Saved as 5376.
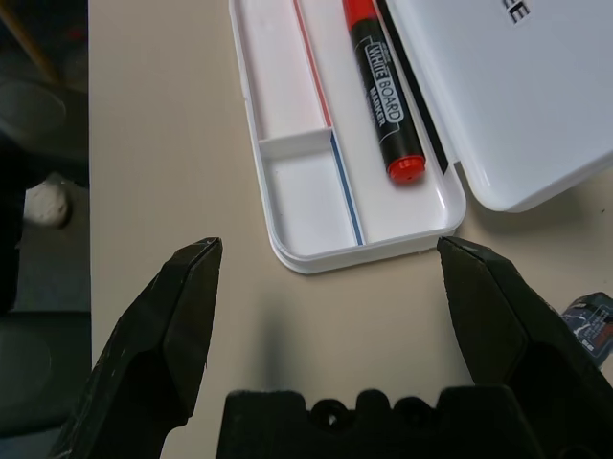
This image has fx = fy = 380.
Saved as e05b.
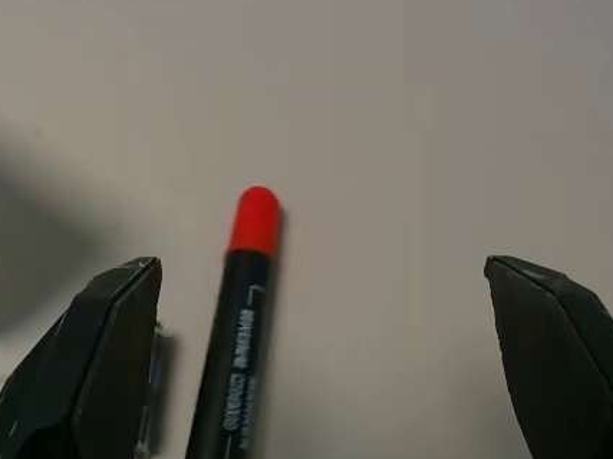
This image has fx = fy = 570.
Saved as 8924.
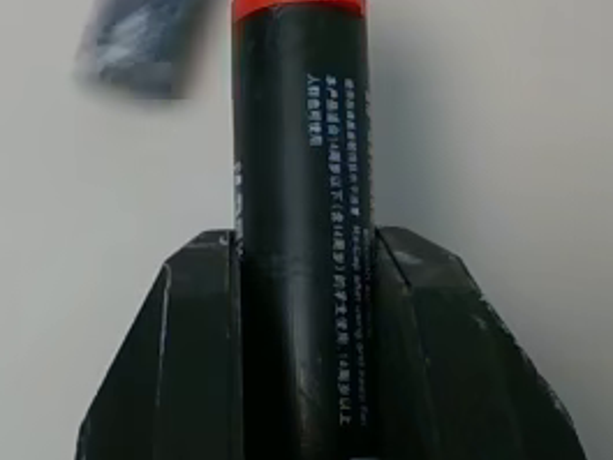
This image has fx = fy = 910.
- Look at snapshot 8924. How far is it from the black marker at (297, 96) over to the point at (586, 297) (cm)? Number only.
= 10.8
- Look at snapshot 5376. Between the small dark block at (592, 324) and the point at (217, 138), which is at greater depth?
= point at (217, 138)
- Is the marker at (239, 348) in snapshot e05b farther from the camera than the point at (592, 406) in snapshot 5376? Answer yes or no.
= yes
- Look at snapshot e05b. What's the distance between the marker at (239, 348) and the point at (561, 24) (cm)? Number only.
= 27.1
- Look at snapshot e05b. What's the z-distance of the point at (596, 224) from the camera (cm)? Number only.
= 24.9
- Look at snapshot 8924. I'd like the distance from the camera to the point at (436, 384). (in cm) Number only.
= 9.1
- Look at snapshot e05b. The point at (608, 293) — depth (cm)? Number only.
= 23.1
